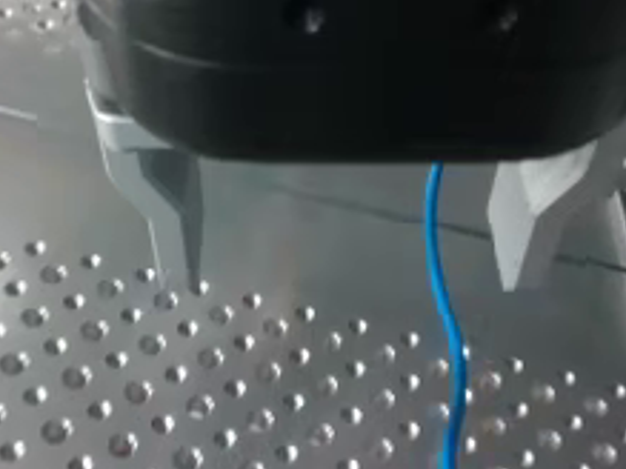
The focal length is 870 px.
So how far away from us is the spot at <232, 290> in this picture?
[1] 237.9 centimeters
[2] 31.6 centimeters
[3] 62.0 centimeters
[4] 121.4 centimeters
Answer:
2
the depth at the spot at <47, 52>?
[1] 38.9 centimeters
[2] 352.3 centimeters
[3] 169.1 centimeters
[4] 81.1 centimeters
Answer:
1
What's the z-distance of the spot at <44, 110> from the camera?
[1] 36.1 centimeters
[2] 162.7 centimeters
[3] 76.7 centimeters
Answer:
1
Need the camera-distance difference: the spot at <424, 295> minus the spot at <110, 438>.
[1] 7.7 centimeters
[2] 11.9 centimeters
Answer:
1
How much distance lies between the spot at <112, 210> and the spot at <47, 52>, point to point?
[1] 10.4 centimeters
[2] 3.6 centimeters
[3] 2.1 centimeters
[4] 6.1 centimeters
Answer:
1
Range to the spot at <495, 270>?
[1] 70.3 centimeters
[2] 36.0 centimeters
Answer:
2
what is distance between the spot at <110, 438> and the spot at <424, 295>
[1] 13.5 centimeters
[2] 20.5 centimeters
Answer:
1
